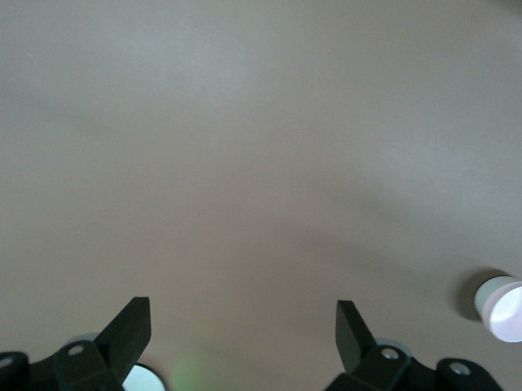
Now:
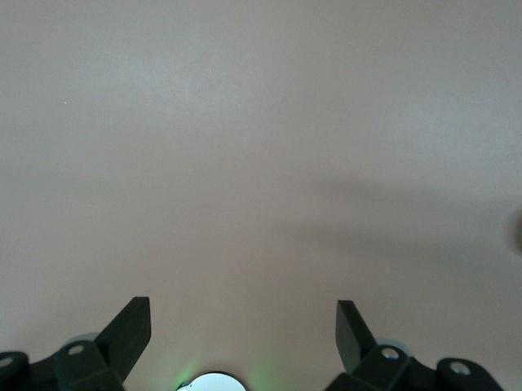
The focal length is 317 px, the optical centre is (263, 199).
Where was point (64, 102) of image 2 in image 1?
[28, 53]
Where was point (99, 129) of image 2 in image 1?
[61, 91]
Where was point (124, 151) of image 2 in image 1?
[84, 121]
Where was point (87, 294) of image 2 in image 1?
[16, 259]
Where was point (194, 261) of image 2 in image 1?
[135, 250]
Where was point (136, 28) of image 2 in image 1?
out of view
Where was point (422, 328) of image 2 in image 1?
hidden
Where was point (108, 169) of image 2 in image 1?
[63, 136]
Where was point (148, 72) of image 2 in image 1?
[126, 46]
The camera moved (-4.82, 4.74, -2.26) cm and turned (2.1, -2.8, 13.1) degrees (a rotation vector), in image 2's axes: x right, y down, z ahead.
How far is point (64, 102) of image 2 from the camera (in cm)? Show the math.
In image 1: (28, 53)
Lens distortion: small
Corrected for the turn = (28, 53) rotated by (-2.1, 2.8, -13.1) degrees = (30, 124)
Shift in x = 30 - 64 = -34 px
Pixels from centre = 30 - 263 = -233 px
Depth = (focal length × move right - pixels from centre × move ahead) / shift = (317 × (-4.82) - (-233) × (-2.26)) / (-34) = (-1527.94 - 526.58) / (-34) = -2054.52 / (-34) = 60.4 cm
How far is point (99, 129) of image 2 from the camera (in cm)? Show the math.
In image 1: (61, 91)
Lens distortion: small
Corrected for the turn = (61, 91) rotated by (-2.1, 2.8, -13.1) degrees = (67, 151)
Shift in x = 67 - 99 = -32 px
Pixels from centre = 67 - 263 = -196 px
Depth = (focal length × move right - pixels from centre × move ahead) / shift = (317 × (-4.82) - (-196) × (-2.26)) / (-32) = (-1527.94 - 442.96) / (-32) = -1970.9 / (-32) = 61.6 cm
